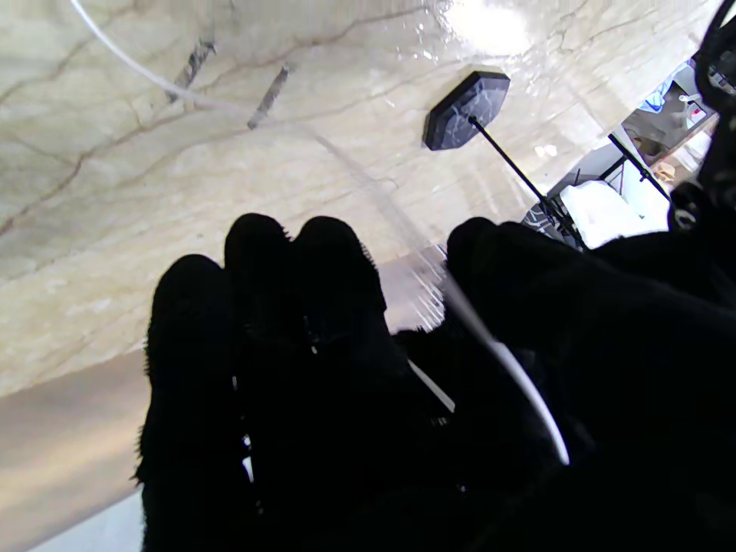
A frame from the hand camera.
Say whether the spot at (46, 188) sits closer to the lens than the spot at (71, 390) does. Reply YES or NO.
YES
What's the camera depth reading for the spot at (579, 205)?
377 centimetres
the depth at the spot at (280, 149)?
32 centimetres
Say the depth of the spot at (170, 83).
23 centimetres
ok so the spot at (606, 211) and the spot at (412, 59), which one is further away from the camera in this shot
the spot at (606, 211)
need distance the spot at (170, 83) to the spot at (579, 205)
415 centimetres
